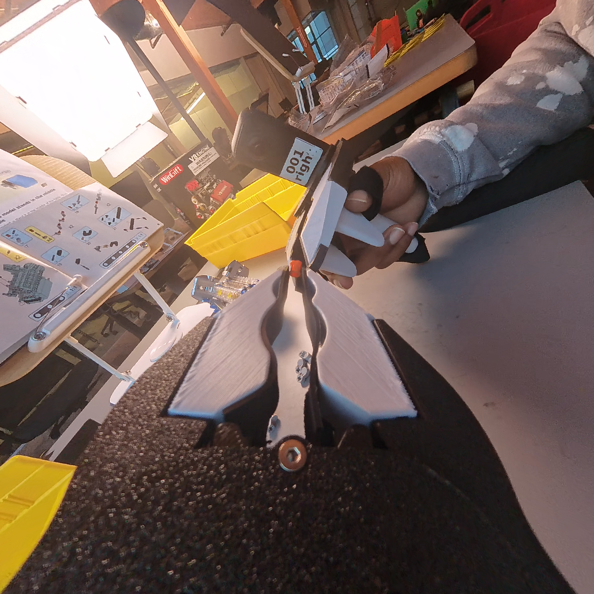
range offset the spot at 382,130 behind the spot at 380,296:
0.314 meters
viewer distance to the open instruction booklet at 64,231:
0.376 meters
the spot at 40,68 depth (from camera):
0.438 meters
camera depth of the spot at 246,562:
0.039 meters
